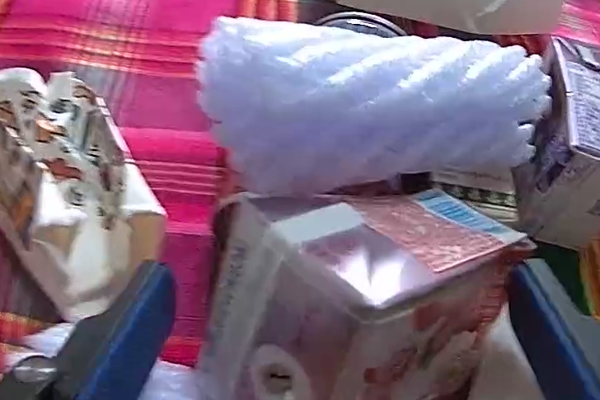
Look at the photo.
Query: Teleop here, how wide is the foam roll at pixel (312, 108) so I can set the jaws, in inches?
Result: 1.3
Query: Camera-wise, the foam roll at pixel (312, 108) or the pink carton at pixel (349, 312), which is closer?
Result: pink carton
